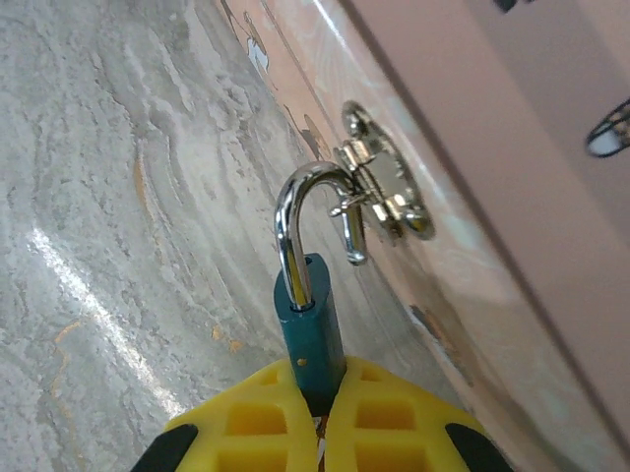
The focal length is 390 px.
Operator: distance from camera to the spot at pixel (172, 213) in centimetres?
Robot: 12.9 centimeters.
Operator: What depth would a depth sensor at the camera report for the spot at pixel (373, 349) in centimetres?
Robot: 12.9 centimeters.
Operator: From where this photo was taken, how far away is the spot at pixel (263, 327) in centimetres?
Robot: 12.8 centimeters.
Operator: What's the distance to the spot at pixel (88, 156) from the camera position in centimetres?
Robot: 13.0 centimeters.
